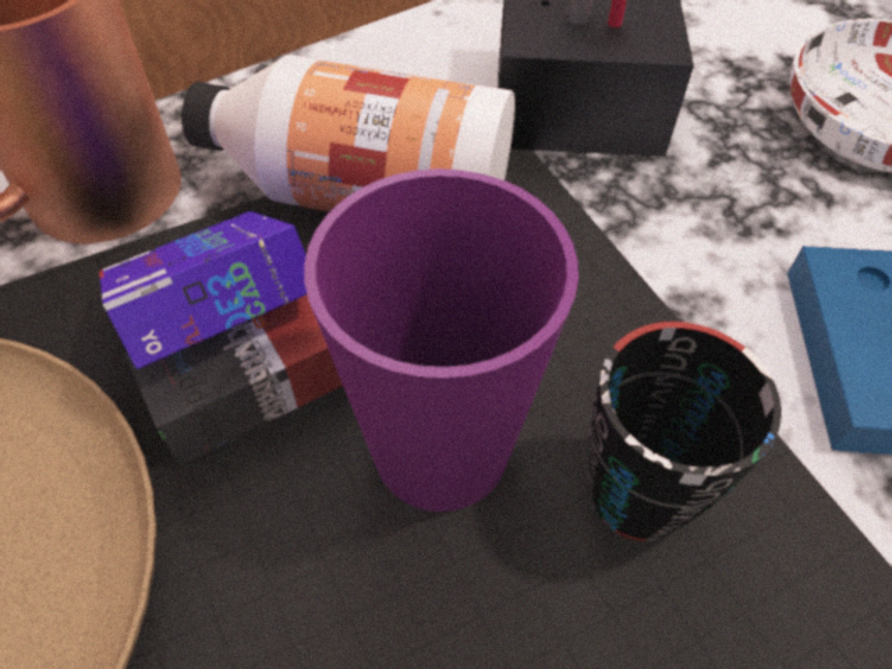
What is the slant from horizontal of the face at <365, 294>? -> About 84°.
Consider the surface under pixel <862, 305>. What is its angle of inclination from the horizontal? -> About 0°.
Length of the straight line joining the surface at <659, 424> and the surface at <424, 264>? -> About 10.6 cm.
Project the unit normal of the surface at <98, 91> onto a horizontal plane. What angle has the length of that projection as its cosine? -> About 0°.
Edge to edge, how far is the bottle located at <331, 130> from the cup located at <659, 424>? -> About 9.8 cm.
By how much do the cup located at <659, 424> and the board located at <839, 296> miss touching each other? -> About 5.8 cm.
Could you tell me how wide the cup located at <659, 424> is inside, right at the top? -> About 4.8 cm.
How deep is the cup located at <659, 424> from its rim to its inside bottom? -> About 6.8 cm.
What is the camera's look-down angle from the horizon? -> About 54°.
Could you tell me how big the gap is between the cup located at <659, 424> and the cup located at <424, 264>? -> About 1.6 cm.
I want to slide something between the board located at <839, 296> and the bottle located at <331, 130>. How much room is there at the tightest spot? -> About 13.7 cm.
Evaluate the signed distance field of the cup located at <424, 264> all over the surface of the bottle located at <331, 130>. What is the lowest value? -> About 6.2 cm.
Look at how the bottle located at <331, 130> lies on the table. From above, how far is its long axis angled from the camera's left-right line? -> About 14°.
